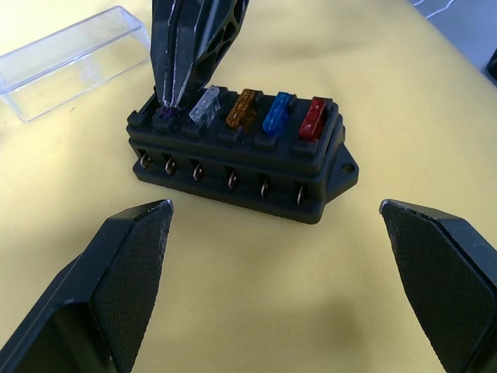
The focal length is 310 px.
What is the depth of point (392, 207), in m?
0.094
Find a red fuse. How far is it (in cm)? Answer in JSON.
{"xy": [309, 132], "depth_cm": 12.1}
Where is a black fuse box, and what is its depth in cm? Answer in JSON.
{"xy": [285, 176], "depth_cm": 12.5}
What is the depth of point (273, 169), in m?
0.127
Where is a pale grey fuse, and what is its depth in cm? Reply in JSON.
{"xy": [203, 114], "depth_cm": 13.3}
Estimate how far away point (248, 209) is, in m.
0.148
